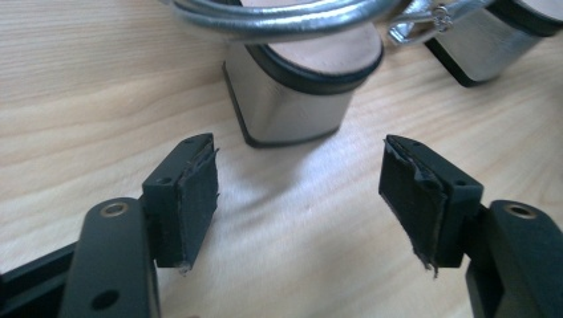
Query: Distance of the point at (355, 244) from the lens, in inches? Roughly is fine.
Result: 5 in.
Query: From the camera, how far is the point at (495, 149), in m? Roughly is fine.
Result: 0.18 m.
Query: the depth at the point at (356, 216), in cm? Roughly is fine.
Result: 13 cm.
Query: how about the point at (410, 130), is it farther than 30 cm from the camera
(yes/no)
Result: No.
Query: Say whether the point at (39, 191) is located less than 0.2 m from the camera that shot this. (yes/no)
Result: Yes.
